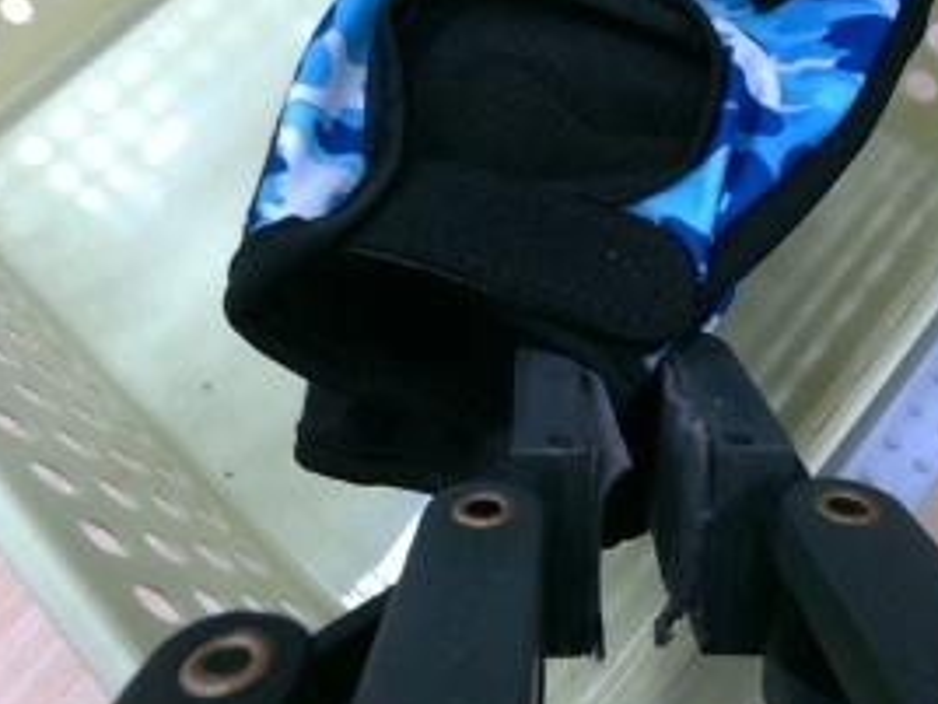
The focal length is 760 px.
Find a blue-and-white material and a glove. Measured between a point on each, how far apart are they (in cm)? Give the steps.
Blue-and-white material: at (799, 47), depth ~ 9.7 cm
Glove: at (568, 131), depth ~ 9.6 cm
Difference across the image ~ 3.2 cm
Depth difference = 9.7 - 9.6 = 0.1 cm
Straight-line distance = sqrt(difference across the image**2 + depth difference**2) = sqrt(3.2**2 + 0.1**2) = 3.2 cm
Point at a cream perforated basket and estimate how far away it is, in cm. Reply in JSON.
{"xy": [57, 47], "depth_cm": 25.4}
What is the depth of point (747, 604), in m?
0.076
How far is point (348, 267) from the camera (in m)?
0.086
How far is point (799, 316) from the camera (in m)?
0.197
